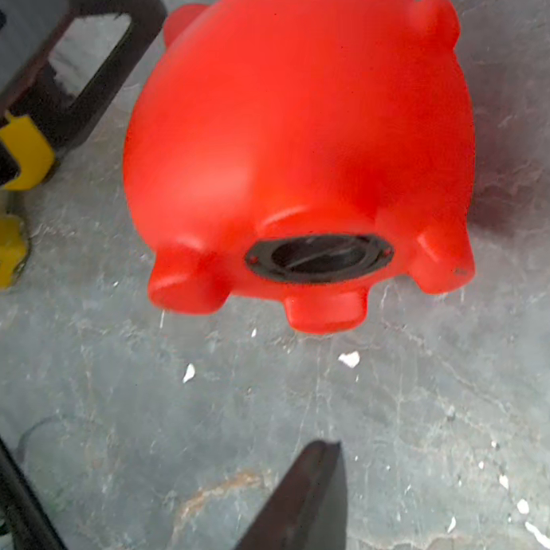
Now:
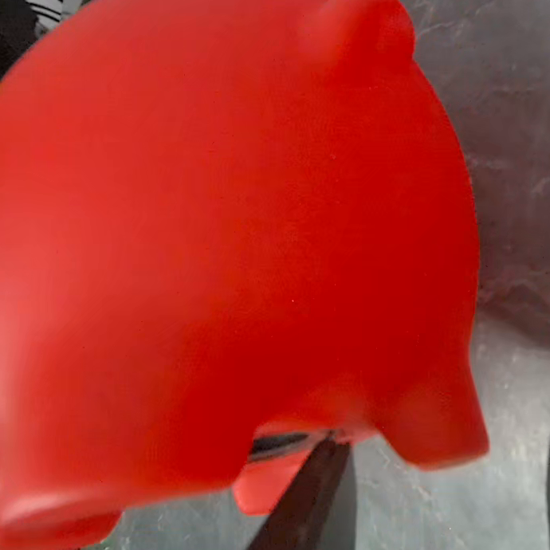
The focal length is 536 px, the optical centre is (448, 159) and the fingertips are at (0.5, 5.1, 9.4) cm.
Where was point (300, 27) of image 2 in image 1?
[408, 15]
